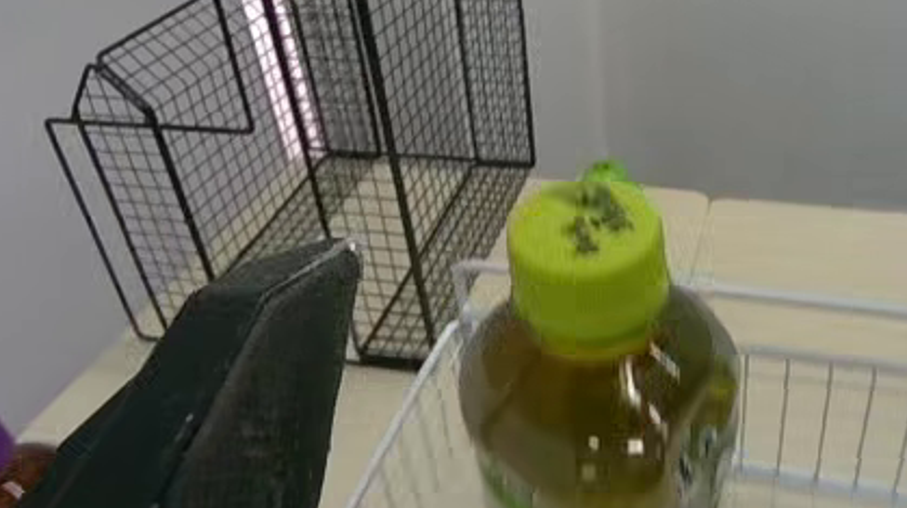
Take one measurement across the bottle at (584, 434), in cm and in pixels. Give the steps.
Real size ≈ 5.8 cm
Edges: (468, 434), (737, 434)
Size in the image = 737 - 468 = 269 px
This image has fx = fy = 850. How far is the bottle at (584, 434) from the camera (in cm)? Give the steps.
Distance = focal length × real size / size in the image = 850 × 5.8 / 269 = 18.3 cm
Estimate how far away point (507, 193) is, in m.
0.74
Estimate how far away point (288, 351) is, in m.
0.08
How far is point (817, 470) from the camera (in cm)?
46.5
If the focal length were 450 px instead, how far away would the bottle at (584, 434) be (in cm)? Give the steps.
Distance = focal length × real size / size in the image = 450 × 5.8 / 269 = 9.7 cm
